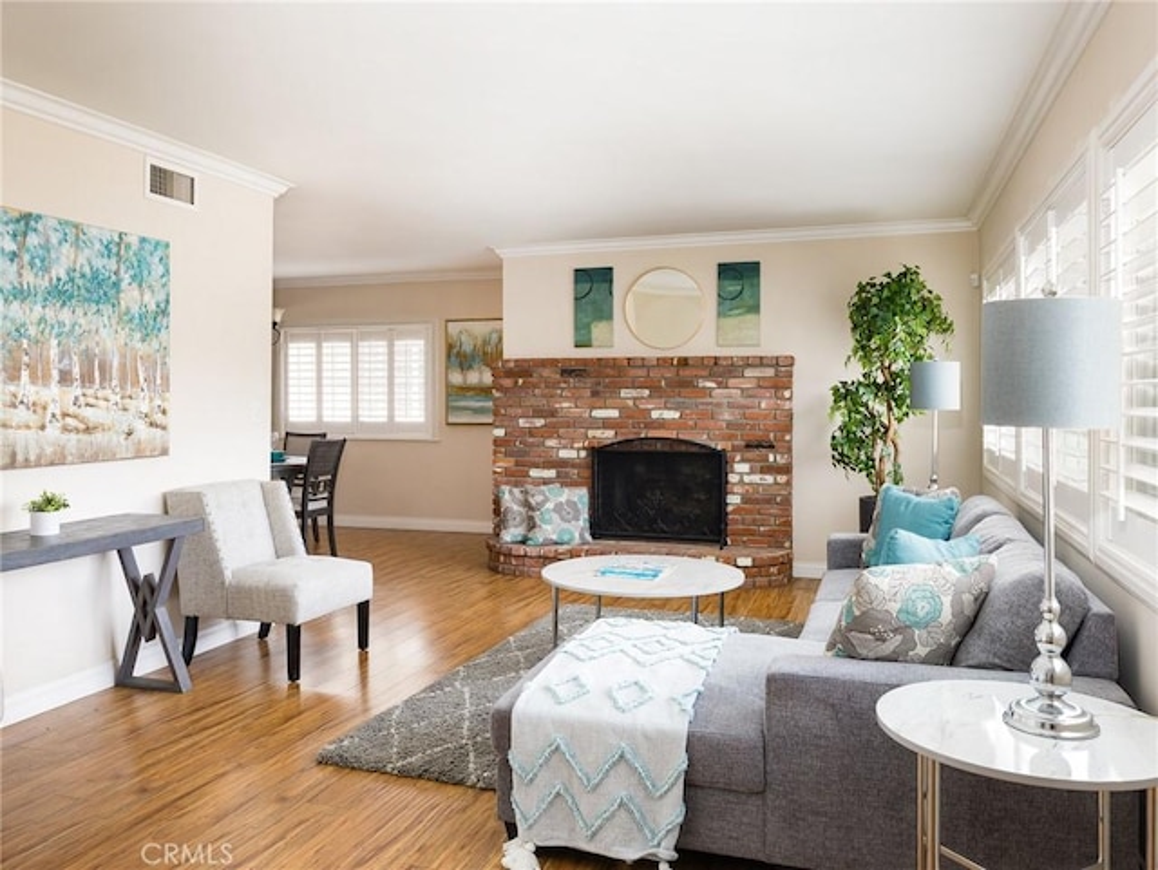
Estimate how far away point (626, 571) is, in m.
4.184
